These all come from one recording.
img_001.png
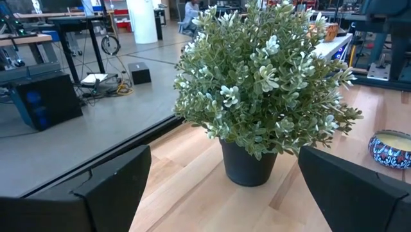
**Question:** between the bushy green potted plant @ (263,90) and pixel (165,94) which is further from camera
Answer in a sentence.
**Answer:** Looking at the bushy green potted plant @ (263,90) and pixel (165,94), the one further back is pixel (165,94).

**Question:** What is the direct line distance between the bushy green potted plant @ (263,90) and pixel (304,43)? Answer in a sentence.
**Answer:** From the bushy green potted plant @ (263,90) to pixel (304,43) it is 68 mm.

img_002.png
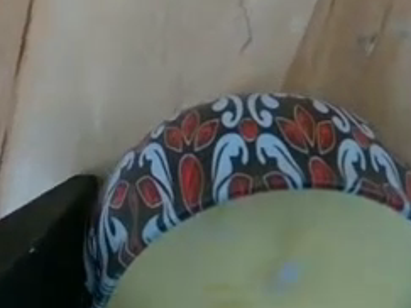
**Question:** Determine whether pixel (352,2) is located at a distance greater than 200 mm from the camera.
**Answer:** No

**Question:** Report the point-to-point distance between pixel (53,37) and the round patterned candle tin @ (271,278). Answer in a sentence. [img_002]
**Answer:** Measured in 3D, the distance from pixel (53,37) to the round patterned candle tin @ (271,278) is 56 mm.

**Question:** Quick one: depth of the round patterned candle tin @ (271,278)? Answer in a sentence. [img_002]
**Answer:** The distance from the camera to the round patterned candle tin @ (271,278) is 95 mm.

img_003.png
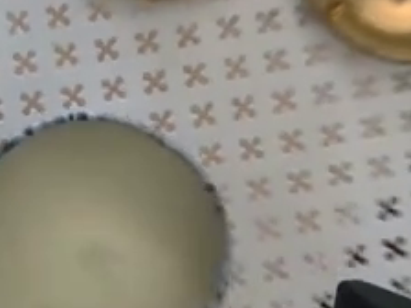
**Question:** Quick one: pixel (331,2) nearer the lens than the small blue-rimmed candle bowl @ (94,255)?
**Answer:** No

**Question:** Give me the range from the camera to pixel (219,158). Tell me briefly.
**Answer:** Along the camera's viewing axis, pixel (219,158) is 168 mm out.

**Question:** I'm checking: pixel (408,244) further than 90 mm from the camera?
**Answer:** Yes

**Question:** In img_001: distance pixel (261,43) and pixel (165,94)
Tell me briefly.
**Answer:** The distance from pixel (261,43) to pixel (165,94) is 2808 mm.

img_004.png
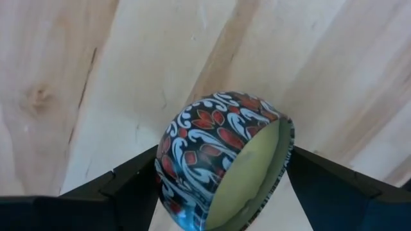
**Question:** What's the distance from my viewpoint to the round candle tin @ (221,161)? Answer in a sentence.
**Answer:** In this image, the depth of the round candle tin @ (221,161) is roughly 67 mm.

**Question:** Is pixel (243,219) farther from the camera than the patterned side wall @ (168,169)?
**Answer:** Yes

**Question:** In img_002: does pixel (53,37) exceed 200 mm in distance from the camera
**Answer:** No

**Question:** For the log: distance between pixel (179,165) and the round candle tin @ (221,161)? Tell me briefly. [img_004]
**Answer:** Straight-line distance, pixel (179,165) to the round candle tin @ (221,161): 15 mm.

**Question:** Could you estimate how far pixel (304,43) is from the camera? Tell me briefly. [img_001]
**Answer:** In camera coordinates, pixel (304,43) has a depth of 190 mm.

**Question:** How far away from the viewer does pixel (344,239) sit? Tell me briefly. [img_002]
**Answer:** From the lens, pixel (344,239) is about 89 mm away.

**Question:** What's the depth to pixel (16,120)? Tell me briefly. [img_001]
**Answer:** The depth of pixel (16,120) is 2611 mm.

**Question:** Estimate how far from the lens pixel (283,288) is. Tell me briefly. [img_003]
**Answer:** The camera's distance to pixel (283,288) comes out to 167 mm.

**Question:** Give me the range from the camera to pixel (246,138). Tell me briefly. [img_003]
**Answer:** The distance between the lens and pixel (246,138) is 170 mm.

